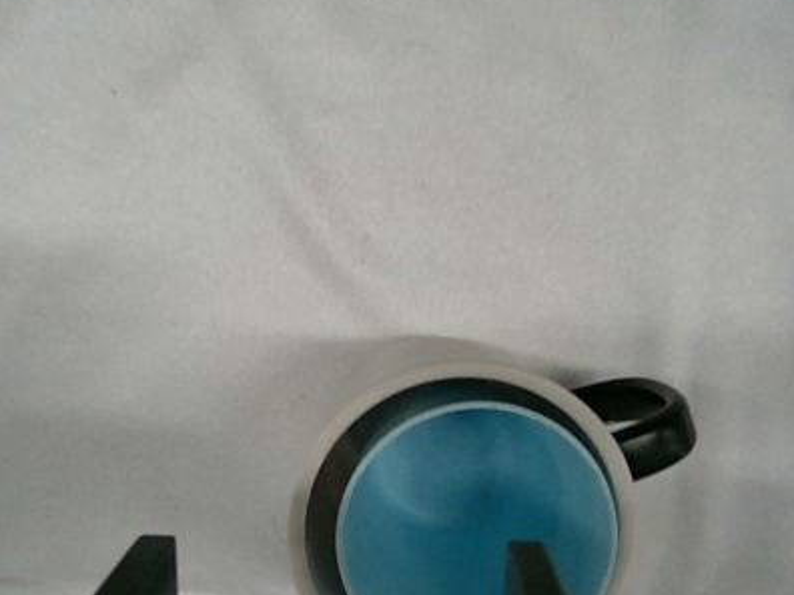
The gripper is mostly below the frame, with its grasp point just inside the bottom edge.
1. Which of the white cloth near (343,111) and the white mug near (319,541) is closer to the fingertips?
The white mug is nearest.
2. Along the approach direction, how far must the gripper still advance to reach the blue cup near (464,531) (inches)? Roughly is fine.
Approx. 3 inches.
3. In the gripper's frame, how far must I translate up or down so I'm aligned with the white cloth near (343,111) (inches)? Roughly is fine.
It's 5 inches up.
